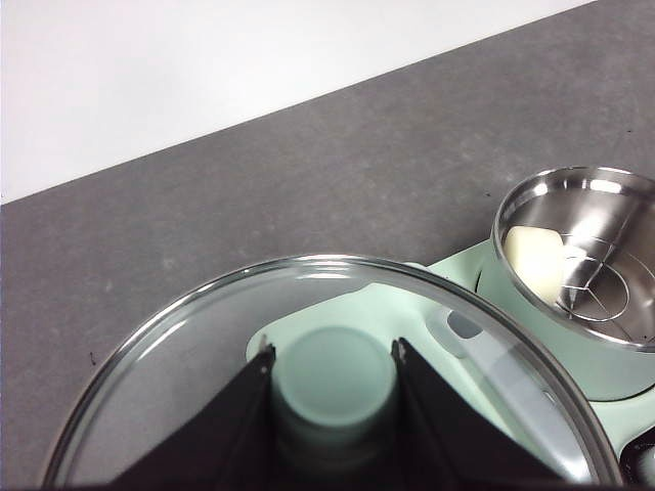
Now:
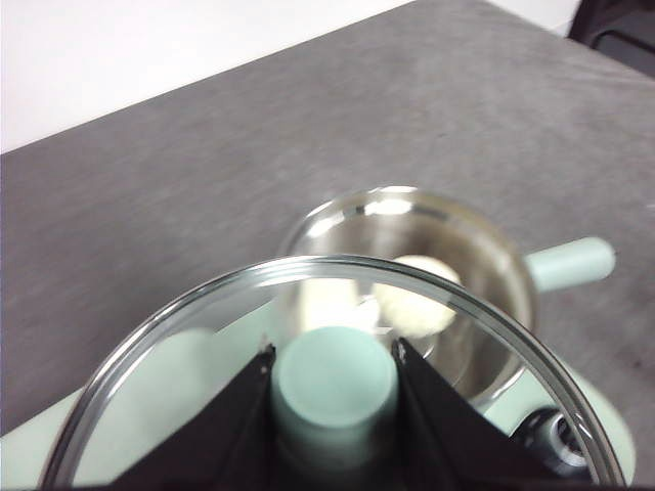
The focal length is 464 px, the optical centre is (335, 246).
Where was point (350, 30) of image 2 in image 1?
[537, 26]
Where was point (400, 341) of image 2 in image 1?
on the gripper
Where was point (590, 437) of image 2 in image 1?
moved
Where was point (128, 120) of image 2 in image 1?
[334, 102]
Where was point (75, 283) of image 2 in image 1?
[297, 228]
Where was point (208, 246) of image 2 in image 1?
[401, 210]
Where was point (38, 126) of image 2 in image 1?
[268, 102]
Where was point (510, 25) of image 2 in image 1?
out of view
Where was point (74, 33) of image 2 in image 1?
[309, 26]
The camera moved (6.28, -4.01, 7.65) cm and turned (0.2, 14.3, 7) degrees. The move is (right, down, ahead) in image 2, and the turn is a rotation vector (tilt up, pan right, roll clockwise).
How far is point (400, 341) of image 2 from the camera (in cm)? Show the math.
Same point in image 1: it moves with the camera, so can't triangulate
Depth by eye ≈ 11.9 cm
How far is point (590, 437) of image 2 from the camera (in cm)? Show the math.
Same point in image 1: it moved, so can't triangulate
Depth by eye ≈ 14.2 cm
